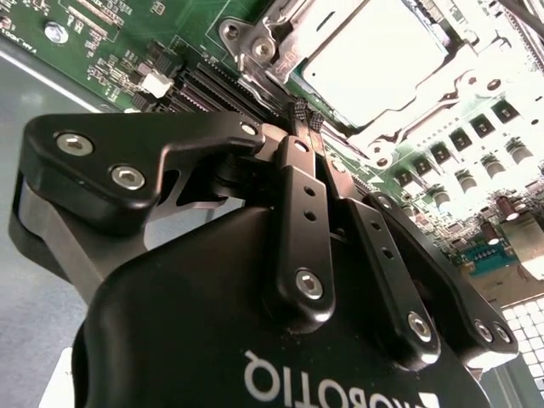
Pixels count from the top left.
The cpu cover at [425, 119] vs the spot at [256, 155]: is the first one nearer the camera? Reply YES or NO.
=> NO
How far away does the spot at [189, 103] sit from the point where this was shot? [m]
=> Along the camera's viewing axis, the spot at [189, 103] is 0.148 metres out.
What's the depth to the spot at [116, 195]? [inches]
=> The range from the camera to the spot at [116, 195] is 2.8 inches.
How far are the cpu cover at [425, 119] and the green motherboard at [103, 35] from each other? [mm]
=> Straight-line distance, the cpu cover at [425, 119] to the green motherboard at [103, 35]: 137 millimetres.
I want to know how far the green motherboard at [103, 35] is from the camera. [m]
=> The green motherboard at [103, 35] sits 0.131 metres from the camera.
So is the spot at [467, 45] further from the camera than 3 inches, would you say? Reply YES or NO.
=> YES
